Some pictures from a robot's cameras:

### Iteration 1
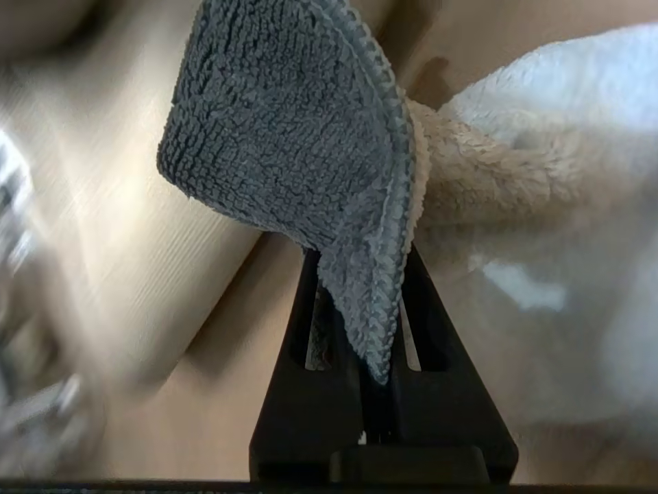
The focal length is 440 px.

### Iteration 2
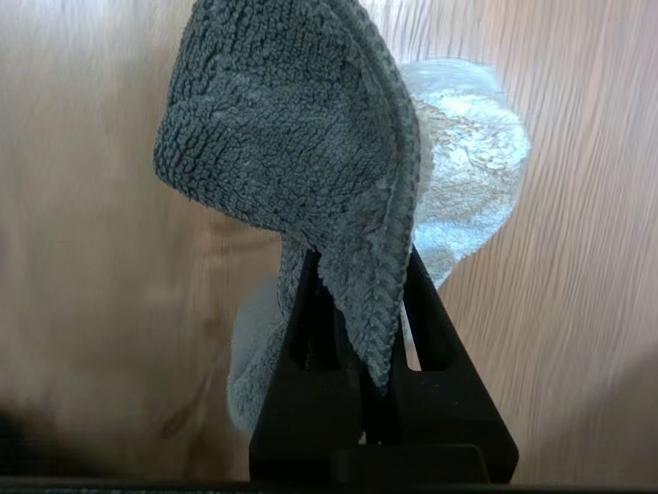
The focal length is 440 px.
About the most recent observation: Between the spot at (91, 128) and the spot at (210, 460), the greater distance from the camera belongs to the spot at (210, 460).
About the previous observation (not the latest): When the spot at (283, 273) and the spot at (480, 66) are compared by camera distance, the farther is the spot at (283, 273).
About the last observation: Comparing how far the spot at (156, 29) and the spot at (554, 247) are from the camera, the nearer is the spot at (156, 29).
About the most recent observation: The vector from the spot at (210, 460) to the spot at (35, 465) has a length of 20.9 cm.
